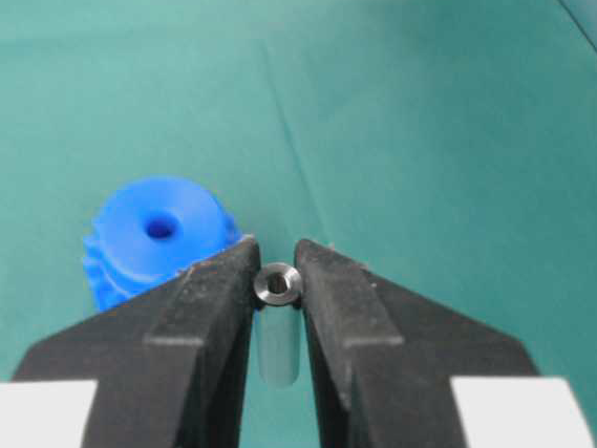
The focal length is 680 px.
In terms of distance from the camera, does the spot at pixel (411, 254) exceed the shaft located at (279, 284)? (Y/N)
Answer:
Y
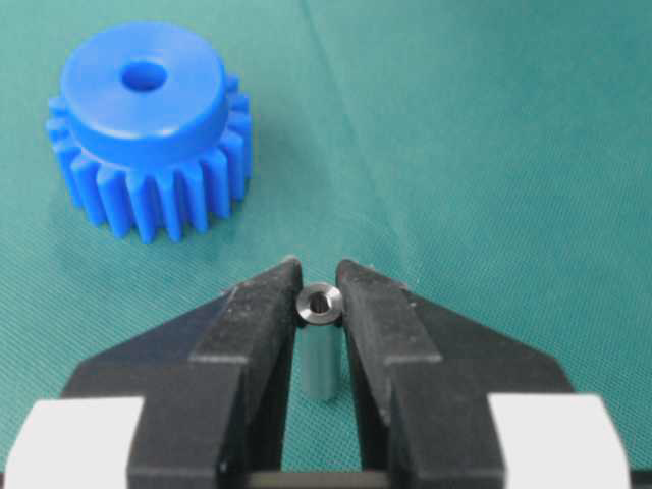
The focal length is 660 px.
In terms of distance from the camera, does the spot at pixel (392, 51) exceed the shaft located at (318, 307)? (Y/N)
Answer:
Y
